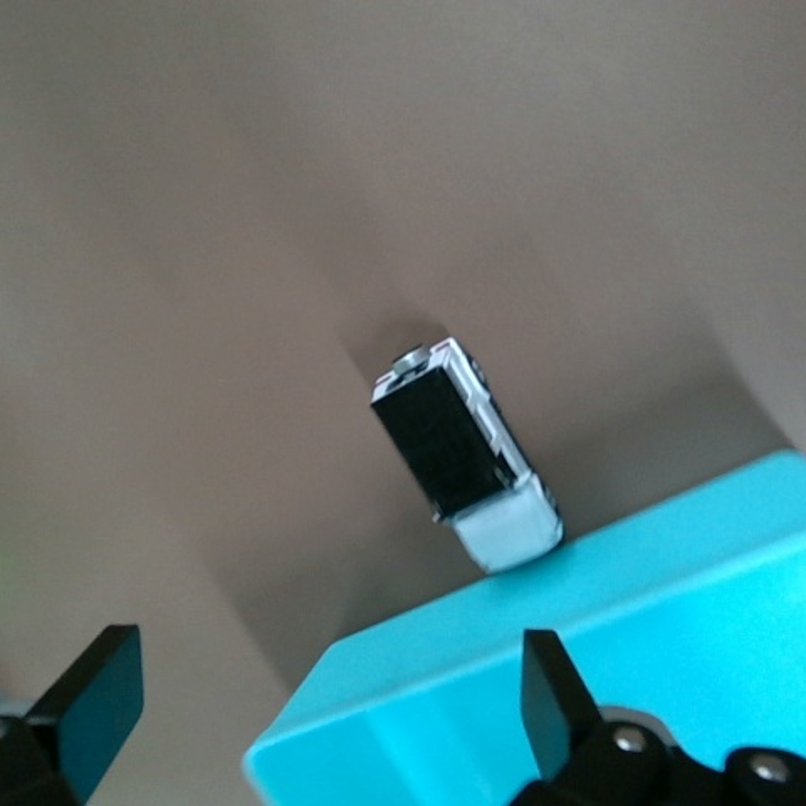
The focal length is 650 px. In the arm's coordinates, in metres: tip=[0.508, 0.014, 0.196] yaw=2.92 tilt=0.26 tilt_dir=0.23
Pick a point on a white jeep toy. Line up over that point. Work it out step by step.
White jeep toy: at (464, 457)
Spot straight below the gripper: (426, 464)
Gap right in the image ≈ 0.018 m
Gap up in the image ≈ 0.004 m
Image right, in the arm's axes = (cos(yaw), sin(yaw)) = (cos(2.92), sin(2.92)) = (-0.976, 0.220)
Image up, in the arm's axes = (-sin(yaw), cos(yaw)) = (-0.220, -0.976)
Move = gap right × image right + gap up × image up = 0.018 × (-0.976, 0.220) + 0.004 × (-0.220, -0.976) = (-0.018, 0.000) m
Target = tip + move = (0.508, 0.014) + (-0.018, 0.000) = (0.490, 0.014) m
Length of the move = √((-0.018)² + 0.000²) = 0.018 m
Lined up before moving (within 0.02 m)? 0.018 < 0.02, so yes
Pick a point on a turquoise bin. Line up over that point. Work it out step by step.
Turquoise bin: at (712, 622)
Spot straight below the gripper: (426, 464)
Gap right in the image ≈ 0.143 m
Gap up in the image ≈ -0.092 m
Image right, in the arm's axes = (cos(yaw), sin(yaw)) = (cos(2.92), sin(2.92)) = (-0.976, 0.220)
Image up, in the arm's axes = (-sin(yaw), cos(yaw)) = (-0.220, -0.976)
Move = gap right × image right + gap up × image up = 0.143 × (-0.976, 0.220) + (-0.092) × (-0.220, -0.976) = (-0.119, 0.121) m
Target = tip + move = (0.508, 0.014) + (-0.119, 0.121) = (0.389, 0.135) m
Length of the move = √((-0.119)² + 0.121²) = 0.170 m
Lined up before moving (within 0.02 m)? 0.170 ≥ 0.02, so no
